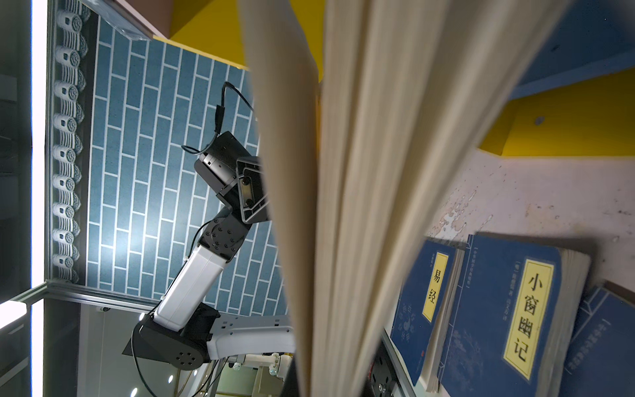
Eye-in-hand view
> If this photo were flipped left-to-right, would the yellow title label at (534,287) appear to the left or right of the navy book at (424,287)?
left
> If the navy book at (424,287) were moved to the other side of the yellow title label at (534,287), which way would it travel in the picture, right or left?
right
